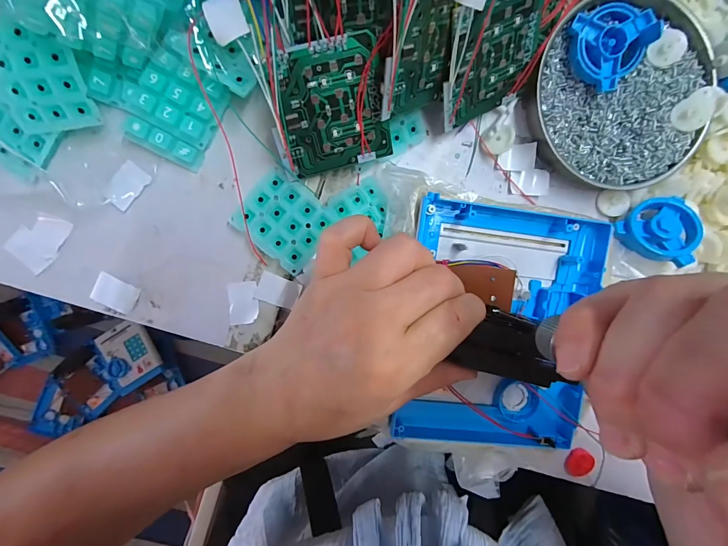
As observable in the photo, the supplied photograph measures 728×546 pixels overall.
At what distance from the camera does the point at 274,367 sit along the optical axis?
0.181 m

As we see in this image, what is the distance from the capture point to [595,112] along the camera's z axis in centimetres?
26.5

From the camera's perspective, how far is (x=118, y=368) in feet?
2.747

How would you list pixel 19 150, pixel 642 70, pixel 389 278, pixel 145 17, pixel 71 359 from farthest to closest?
pixel 71 359, pixel 642 70, pixel 19 150, pixel 145 17, pixel 389 278

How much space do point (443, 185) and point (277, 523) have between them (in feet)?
1.041

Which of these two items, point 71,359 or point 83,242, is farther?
point 71,359

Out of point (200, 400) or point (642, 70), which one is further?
point (642, 70)

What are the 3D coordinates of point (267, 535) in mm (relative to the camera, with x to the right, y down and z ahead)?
(-83, 226, 296)

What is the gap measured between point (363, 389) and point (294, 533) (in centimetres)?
24.2

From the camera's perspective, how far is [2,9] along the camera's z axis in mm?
189

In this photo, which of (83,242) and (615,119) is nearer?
(83,242)

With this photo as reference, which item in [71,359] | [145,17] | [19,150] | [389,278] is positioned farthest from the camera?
[71,359]

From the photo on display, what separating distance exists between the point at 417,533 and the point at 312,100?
0.268 metres

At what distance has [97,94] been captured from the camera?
21.4 cm

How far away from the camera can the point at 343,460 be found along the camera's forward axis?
0.341 metres

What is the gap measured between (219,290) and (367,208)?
11.9 cm

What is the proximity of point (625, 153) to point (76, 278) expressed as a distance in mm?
408

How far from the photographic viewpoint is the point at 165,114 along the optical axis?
0.215m

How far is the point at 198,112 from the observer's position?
221mm

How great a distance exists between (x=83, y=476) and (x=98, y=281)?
0.120 m

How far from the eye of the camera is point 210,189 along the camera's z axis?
0.241 meters

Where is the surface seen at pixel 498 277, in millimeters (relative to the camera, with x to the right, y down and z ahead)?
(92, 3, 235)

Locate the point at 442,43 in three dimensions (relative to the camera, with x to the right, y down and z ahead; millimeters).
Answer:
(46, -135, 203)
